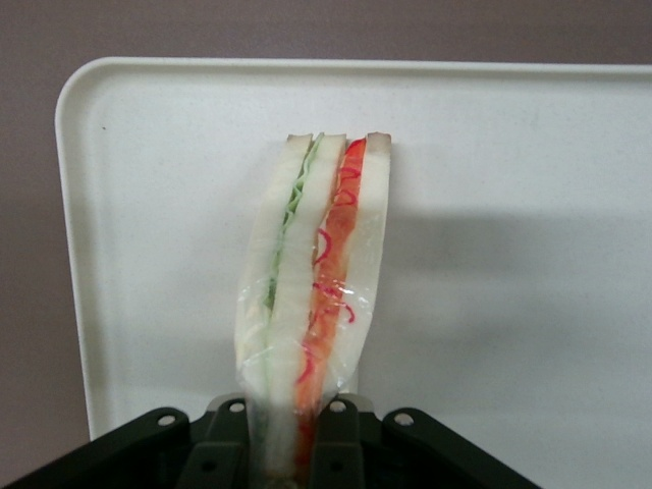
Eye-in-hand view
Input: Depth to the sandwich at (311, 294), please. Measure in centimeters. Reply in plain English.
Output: The depth of the sandwich at (311, 294) is 12.7 centimeters.
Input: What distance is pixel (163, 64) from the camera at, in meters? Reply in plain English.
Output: From where the picture was taken, pixel (163, 64) is about 0.191 meters away.
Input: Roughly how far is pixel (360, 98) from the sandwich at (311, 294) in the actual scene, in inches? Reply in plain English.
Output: The sandwich at (311, 294) lies at a distance from pixel (360, 98) of about 4.3 inches.
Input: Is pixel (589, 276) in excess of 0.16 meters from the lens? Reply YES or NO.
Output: YES
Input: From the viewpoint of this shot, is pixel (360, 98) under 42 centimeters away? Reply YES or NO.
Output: YES
